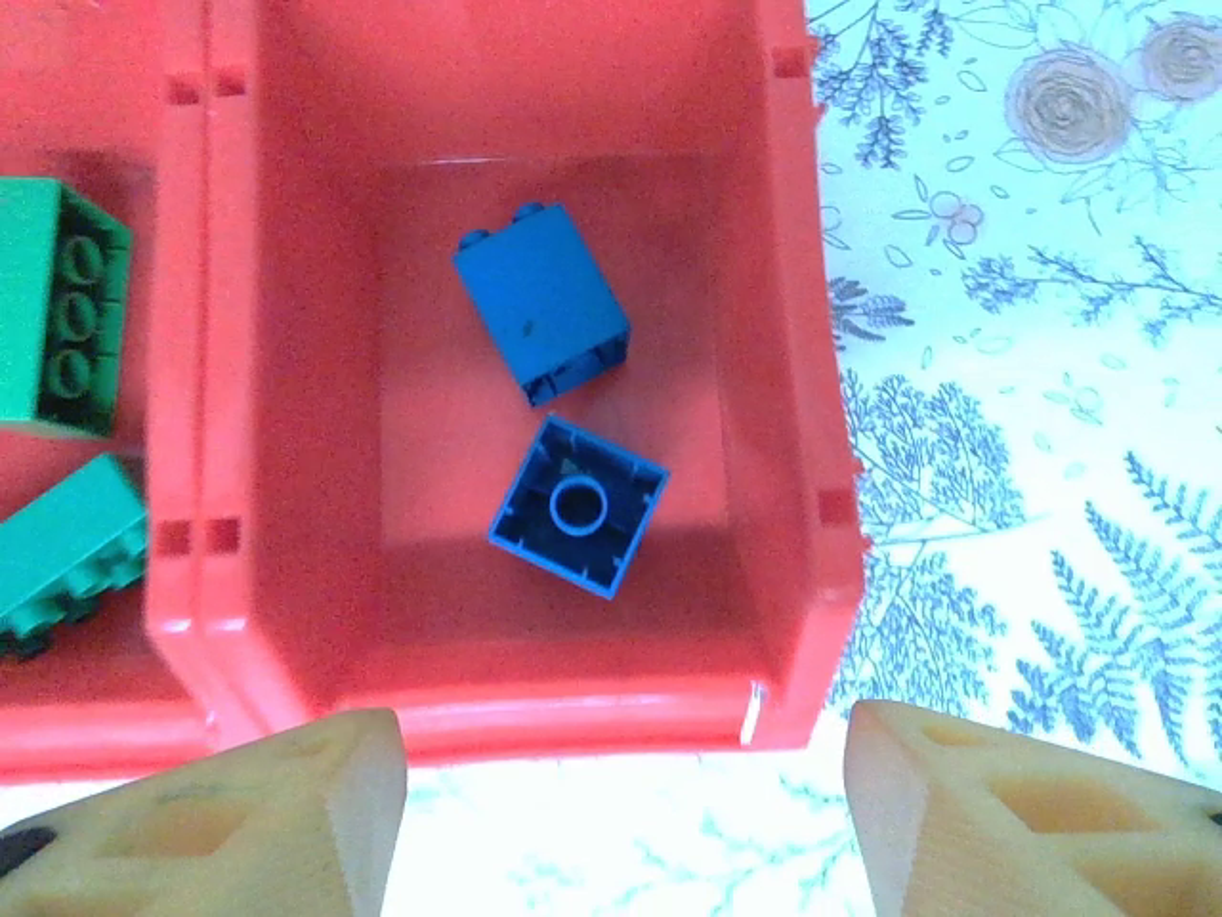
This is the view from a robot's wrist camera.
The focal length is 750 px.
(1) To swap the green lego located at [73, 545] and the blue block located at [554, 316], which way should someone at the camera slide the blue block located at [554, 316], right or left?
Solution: Left
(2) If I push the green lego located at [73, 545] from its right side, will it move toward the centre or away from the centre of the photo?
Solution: Away from the centre
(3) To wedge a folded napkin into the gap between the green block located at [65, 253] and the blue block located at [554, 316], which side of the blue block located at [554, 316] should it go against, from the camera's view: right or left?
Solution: Left
